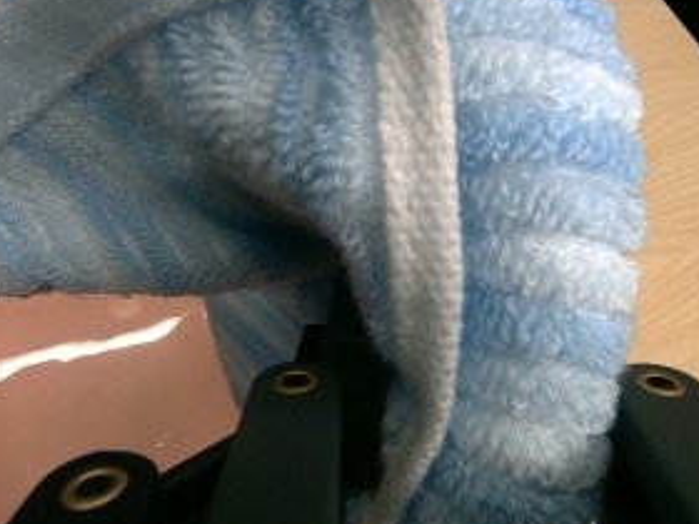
> In three-dimensional space, how far apart are the point at [585, 113] and the point at [355, 400]?
1.9 inches
> is the point at [585, 113] behind the point at [188, 420] depth-wise
Answer yes or no.
No
> Can you see whether the point at [8, 335] or the point at [655, 88] is farther from the camera?
The point at [655, 88]
